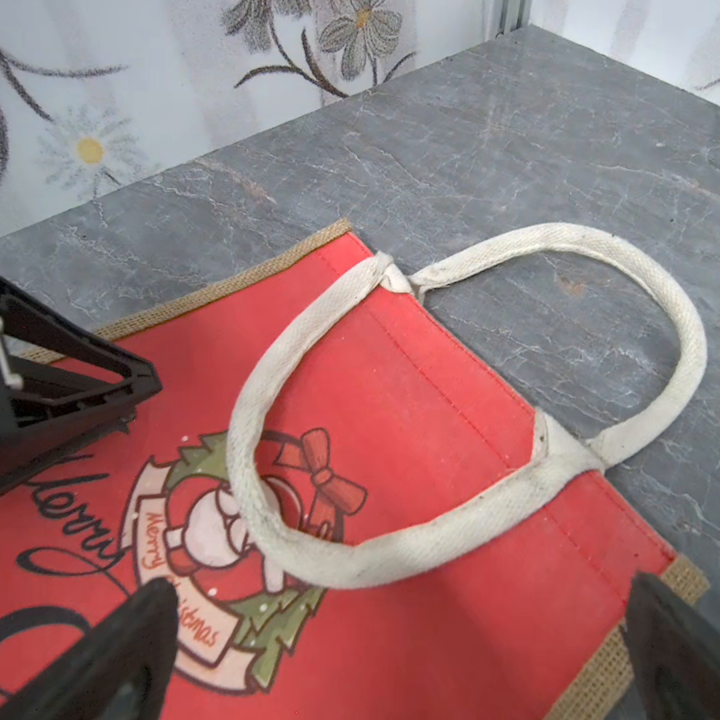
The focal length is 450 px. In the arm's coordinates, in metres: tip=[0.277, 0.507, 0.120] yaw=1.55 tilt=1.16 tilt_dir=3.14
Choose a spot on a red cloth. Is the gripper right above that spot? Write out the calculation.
Red cloth: pixel (422, 669)
Going straight down, the gripper lands at: (406, 674)
Error right in the image ≈ 0.006 m
Error up in the image ≈ 0.001 m
Image right, in the arm's axes = (cos(yaw), sin(yaw)) = (cos(1.55), sin(1.55)) = (0.021, 1.000)
Image up, in the arm's axes = (-sin(yaw), cos(yaw)) = (-1.000, 0.021)
Move = error right × image right + error up × image up = 0.006 × (0.021, 1.000) + 0.001 × (-1.000, 0.021) = (-0.001, 0.006) m
Goal = tip + move = (0.277, 0.507) + (-0.001, 0.006) = (0.276, 0.513) m
Length of the move = √((-0.001)² + 0.006²) = 0.006 m
Lined up (within 0.02 m)? 0.006 < 0.02, so yes
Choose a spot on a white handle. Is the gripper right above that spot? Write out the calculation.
White handle: pixel (413, 550)
Going straight down, the gripper lands at: (406, 674)
Error right in the image ≈ 0.003 m
Error up in the image ≈ 0.039 m
Image right, in the arm's axes = (cos(yaw), sin(yaw)) = (cos(1.55), sin(1.55)) = (0.021, 1.000)
Image up, in the arm's axes = (-sin(yaw), cos(yaw)) = (-1.000, 0.021)
Move = error right × image right + error up × image up = 0.003 × (0.021, 1.000) + 0.039 × (-1.000, 0.021) = (-0.039, 0.004) m
Goal = tip + move = (0.277, 0.507) + (-0.039, 0.004) = (0.238, 0.511) m
Length of the move = √((-0.039)² + 0.004²) = 0.039 m
Lined up (within 0.02 m)? 0.039 ≥ 0.02, so no
